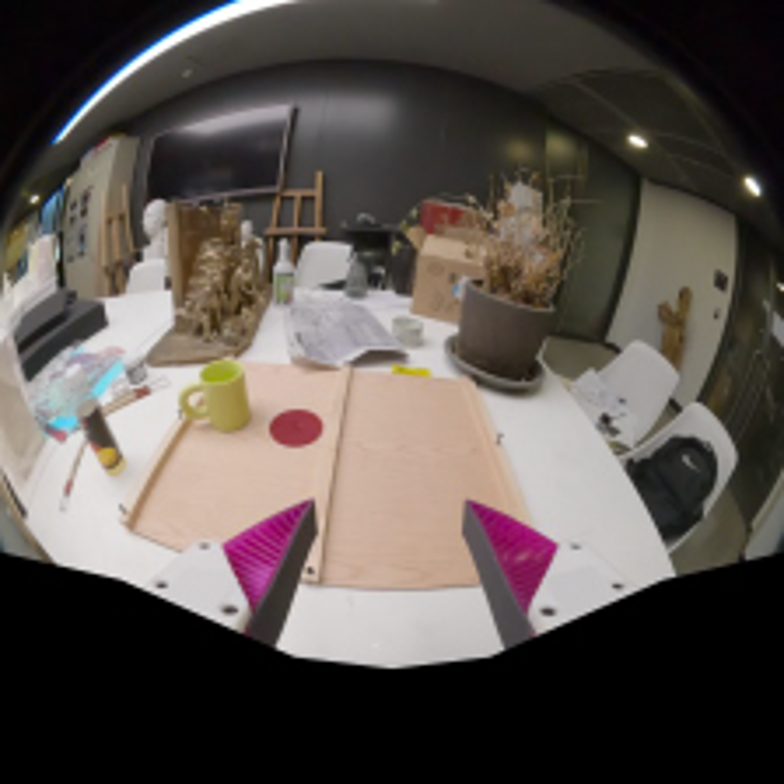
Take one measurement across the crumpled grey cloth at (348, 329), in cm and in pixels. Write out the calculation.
Actual size ~ 26.9 cm
Edge pixels: (288, 329), (386, 329)
Apparent size = 386 - 288 = 98 px
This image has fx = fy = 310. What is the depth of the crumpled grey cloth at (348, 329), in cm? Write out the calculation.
Depth = focal length * actual size / apparent size = 310 * 26.9 / 98 = 85.1 cm
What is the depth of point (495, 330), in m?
0.629
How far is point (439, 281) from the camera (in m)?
0.940
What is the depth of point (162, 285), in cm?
148.5
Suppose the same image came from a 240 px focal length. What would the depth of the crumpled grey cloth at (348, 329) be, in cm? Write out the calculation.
Depth = focal length * actual size / apparent size = 240 * 26.9 / 98 = 65.9 cm
